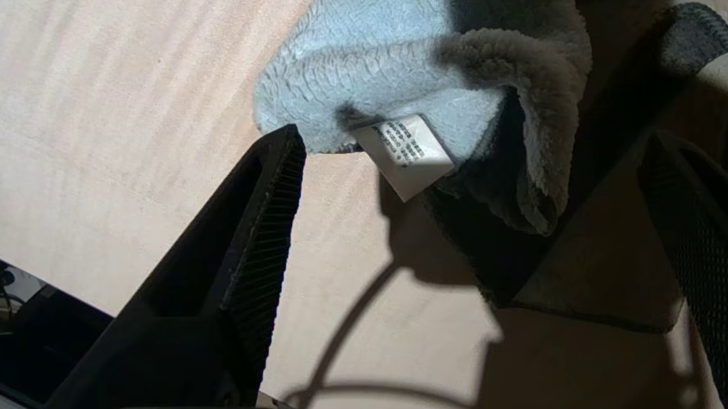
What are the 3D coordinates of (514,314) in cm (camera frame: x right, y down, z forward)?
(6.7, 4.9, 24.2)

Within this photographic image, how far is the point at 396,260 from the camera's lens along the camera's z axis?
0.801ft

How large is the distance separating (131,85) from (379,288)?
136 mm

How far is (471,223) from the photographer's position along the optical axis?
22.4 centimetres

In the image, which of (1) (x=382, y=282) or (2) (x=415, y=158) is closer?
(2) (x=415, y=158)

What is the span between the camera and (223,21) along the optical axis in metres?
0.223

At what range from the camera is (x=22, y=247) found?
27.8 cm

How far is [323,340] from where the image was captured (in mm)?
266

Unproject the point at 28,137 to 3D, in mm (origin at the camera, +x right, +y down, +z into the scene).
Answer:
(-146, -30, 260)

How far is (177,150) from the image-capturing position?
0.247 m

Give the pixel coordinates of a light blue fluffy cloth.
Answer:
(437, 30)

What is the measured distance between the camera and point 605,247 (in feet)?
0.712

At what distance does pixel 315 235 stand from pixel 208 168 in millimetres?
54

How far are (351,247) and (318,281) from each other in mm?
23

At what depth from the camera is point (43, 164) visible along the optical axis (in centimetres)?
26.3

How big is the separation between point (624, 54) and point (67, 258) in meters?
0.257

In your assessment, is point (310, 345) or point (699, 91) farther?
point (310, 345)
